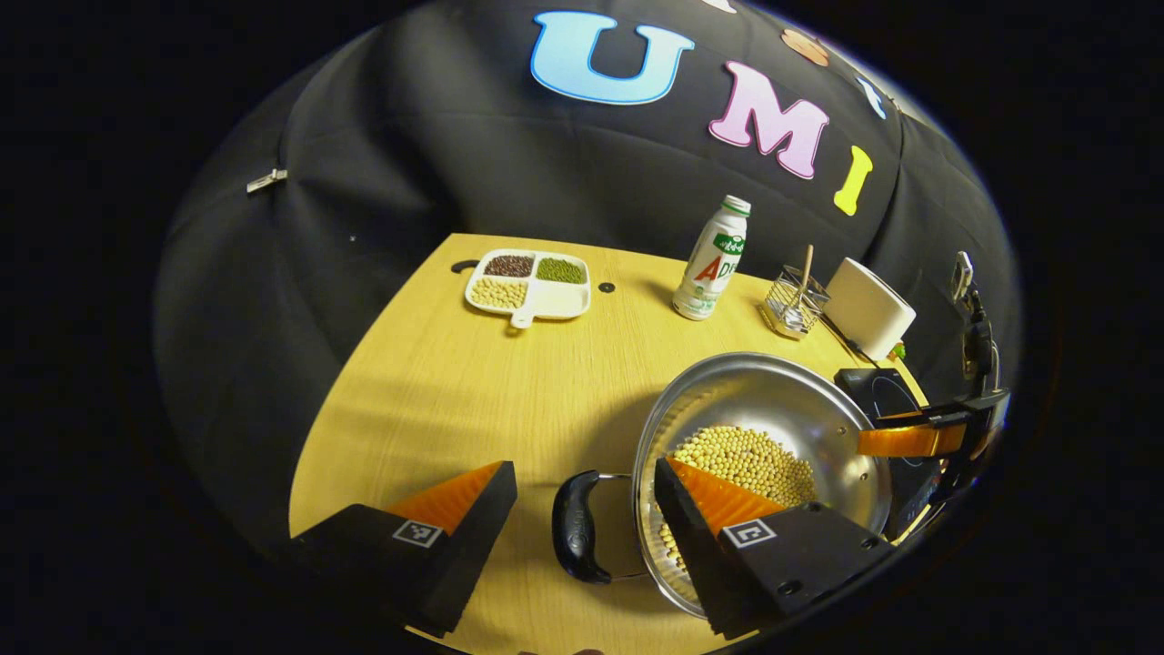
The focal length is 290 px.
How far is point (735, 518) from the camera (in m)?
0.078
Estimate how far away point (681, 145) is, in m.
0.457
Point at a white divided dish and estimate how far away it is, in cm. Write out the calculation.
Position in the image: (529, 284)
Endpoints: (468, 284), (590, 295)
Span in pixels = √((590 − 468)² + (295 − 284)²) = 122 px
Real span ≈ 15.8 cm
Distance = focal length × real span ÷ span in pixels = 290 × 15.8 ÷ 122 = 37.6 cm
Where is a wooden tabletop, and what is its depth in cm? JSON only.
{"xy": [473, 382], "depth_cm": 24.9}
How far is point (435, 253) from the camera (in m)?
0.425
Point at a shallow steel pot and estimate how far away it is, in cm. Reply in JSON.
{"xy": [762, 455], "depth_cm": 22.7}
